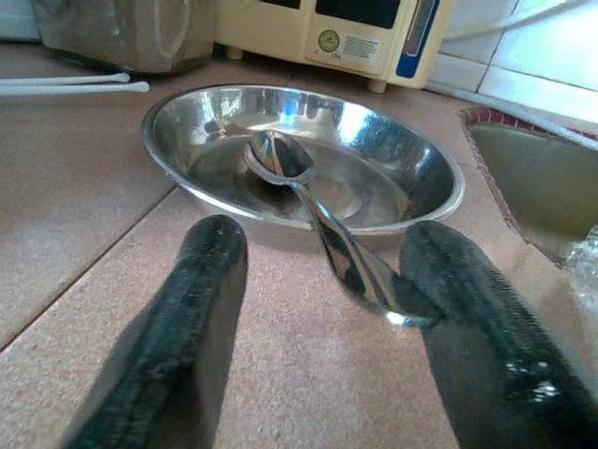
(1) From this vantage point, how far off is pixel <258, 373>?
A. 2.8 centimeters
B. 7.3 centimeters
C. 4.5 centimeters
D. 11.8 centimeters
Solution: D. 11.8 centimeters
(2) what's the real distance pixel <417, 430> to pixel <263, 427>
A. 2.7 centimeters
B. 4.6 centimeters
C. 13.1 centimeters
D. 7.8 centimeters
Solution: B. 4.6 centimeters
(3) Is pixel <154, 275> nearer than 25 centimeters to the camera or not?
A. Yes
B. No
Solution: A. Yes
